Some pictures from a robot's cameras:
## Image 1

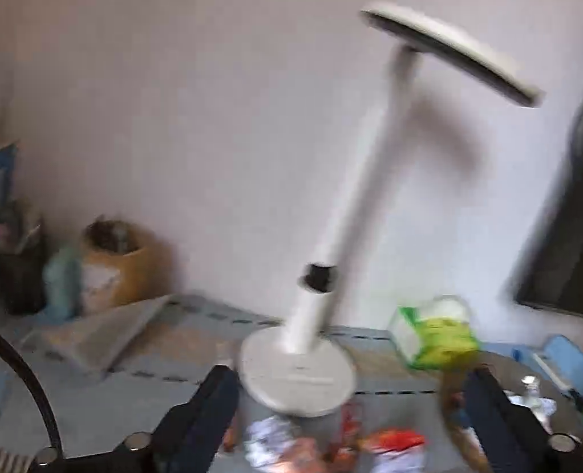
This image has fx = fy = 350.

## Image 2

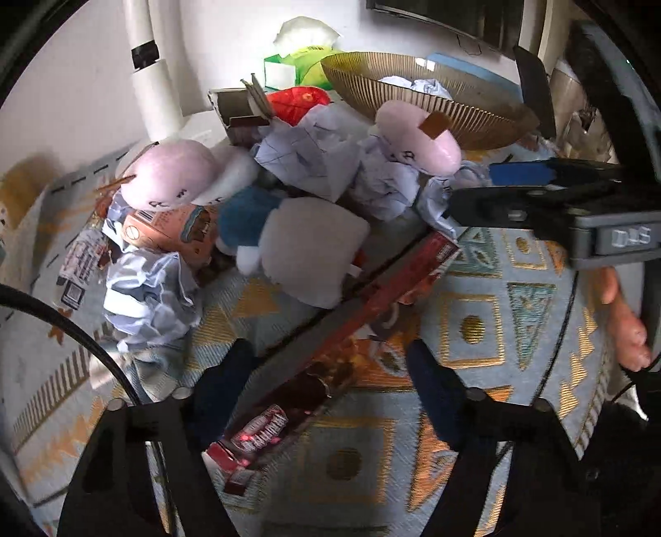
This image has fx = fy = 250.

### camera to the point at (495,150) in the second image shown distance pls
0.238 metres from the camera.

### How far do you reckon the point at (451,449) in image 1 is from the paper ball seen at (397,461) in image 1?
I'd say 0.128 metres.

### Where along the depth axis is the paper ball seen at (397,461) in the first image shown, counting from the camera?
Approximately 0.273 metres.

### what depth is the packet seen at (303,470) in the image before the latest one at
Roughly 0.252 metres from the viewpoint.

